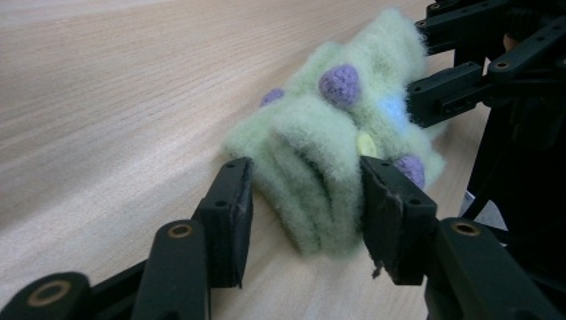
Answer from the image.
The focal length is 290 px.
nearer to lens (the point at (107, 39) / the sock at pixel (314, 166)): The sock at pixel (314, 166)
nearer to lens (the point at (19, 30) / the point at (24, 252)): The point at (24, 252)
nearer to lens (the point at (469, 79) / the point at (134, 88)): The point at (134, 88)
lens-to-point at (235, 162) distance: 9.3 centimetres
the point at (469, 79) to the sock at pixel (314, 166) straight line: 9.7 centimetres
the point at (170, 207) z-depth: 9.6 centimetres
